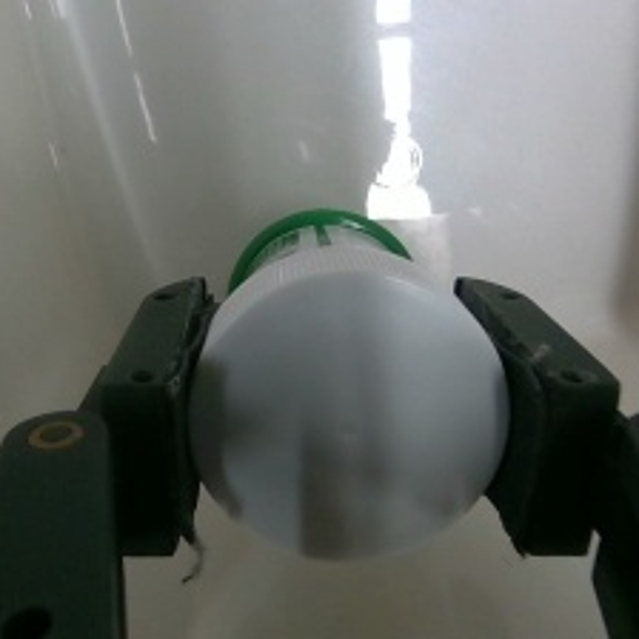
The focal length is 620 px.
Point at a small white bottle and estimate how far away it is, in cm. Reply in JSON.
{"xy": [352, 397], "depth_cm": 7.8}
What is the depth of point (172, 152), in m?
0.139
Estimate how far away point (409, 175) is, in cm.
14.4
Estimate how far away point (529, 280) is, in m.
0.156
